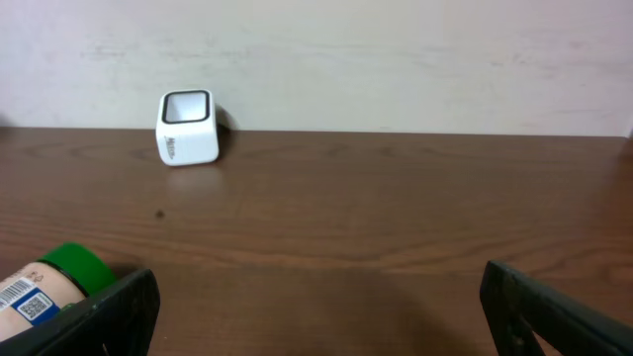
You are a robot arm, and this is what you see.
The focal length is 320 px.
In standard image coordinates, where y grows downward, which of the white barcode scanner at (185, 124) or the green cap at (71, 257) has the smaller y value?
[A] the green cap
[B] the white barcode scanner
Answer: B
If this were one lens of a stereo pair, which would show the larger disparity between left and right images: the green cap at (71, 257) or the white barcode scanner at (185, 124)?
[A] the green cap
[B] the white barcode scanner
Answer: A
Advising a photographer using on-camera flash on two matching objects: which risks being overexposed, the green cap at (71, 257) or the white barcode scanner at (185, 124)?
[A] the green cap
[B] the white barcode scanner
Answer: A
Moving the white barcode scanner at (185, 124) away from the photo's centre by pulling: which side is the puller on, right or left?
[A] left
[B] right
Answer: A
